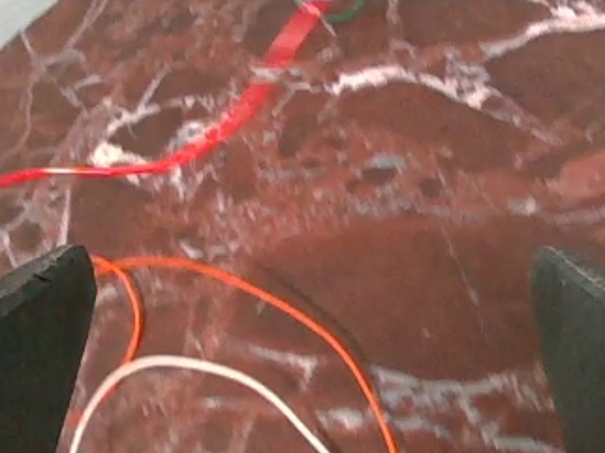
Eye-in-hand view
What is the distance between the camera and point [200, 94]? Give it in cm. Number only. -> 42.4
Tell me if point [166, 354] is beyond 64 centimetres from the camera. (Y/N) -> N
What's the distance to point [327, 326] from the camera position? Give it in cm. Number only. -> 30.5
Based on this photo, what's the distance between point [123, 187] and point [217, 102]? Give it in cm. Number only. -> 7.0
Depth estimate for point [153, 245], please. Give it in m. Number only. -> 0.367
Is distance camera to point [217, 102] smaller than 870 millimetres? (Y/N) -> Y
